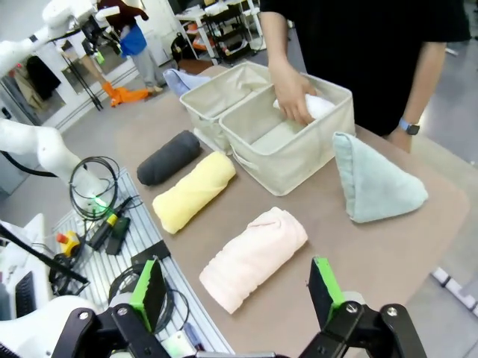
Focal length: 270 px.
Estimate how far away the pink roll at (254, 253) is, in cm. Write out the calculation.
Actual size ≈ 21.4 cm
Endpoints: (211, 296), (293, 217)
Apparent size = √((293 - 211)² + (296 - 217)²) = 114 px
Depth = focal length × actual size / apparent size = 270 × 21.4 / 114 = 50.7 cm
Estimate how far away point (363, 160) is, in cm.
42.5
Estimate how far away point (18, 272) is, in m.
0.90
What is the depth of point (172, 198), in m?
0.63
